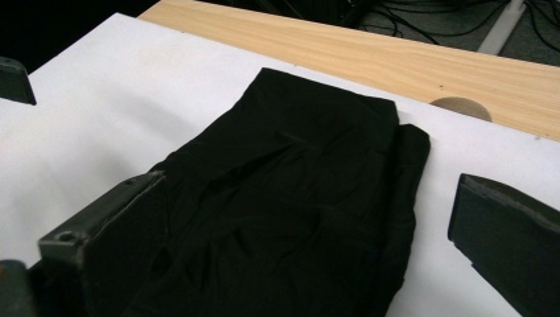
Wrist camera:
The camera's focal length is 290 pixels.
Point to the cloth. (297,185)
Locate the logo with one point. I can't spot any logo.
